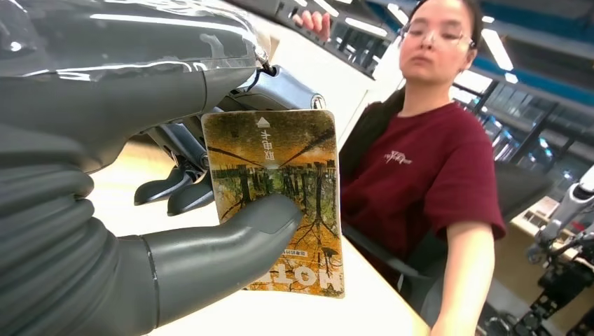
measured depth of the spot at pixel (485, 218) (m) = 0.485
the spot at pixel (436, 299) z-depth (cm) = 65.5
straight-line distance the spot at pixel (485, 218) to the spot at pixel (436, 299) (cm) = 26.6
